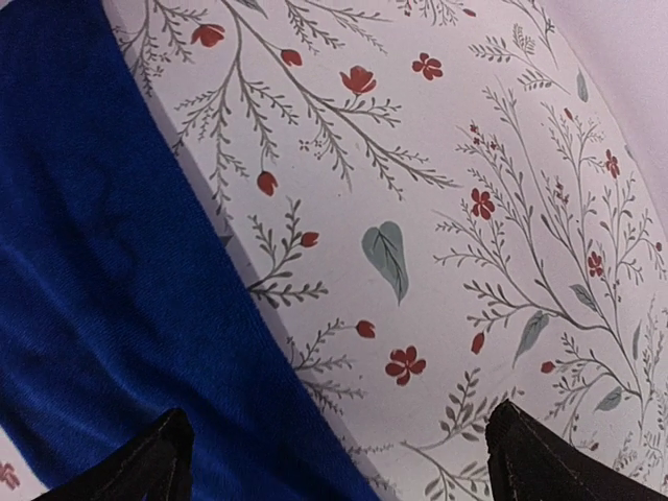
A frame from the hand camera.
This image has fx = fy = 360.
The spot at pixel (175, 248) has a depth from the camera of 0.121 meters.
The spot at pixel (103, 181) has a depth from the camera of 0.117 meters.
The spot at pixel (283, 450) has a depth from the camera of 0.120 meters.
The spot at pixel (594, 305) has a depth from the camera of 0.167 meters.
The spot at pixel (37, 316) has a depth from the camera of 0.105 meters.
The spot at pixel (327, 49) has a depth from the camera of 0.149 meters.
